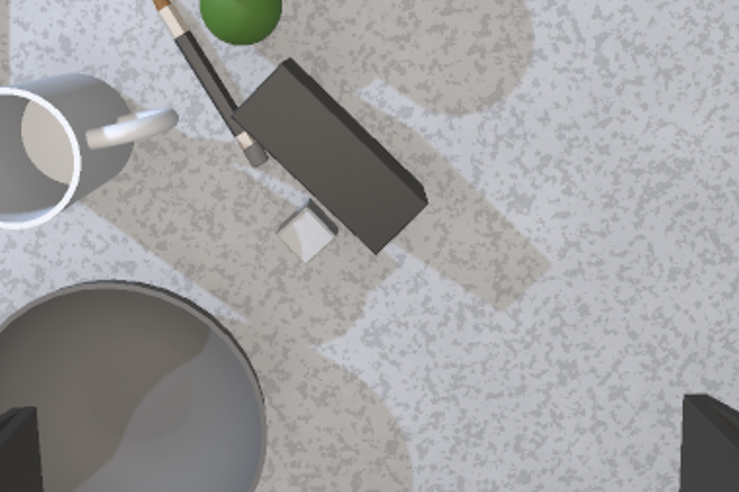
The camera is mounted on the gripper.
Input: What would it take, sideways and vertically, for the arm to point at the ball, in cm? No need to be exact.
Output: Move 6 cm to the left and 7 cm up to align with the ball.
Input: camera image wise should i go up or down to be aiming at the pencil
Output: Shift up, then it points at the pencil.
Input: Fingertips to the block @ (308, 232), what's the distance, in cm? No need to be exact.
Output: Estimated at 33 cm.
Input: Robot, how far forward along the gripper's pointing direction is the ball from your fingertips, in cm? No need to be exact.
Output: Approximately 30 cm.
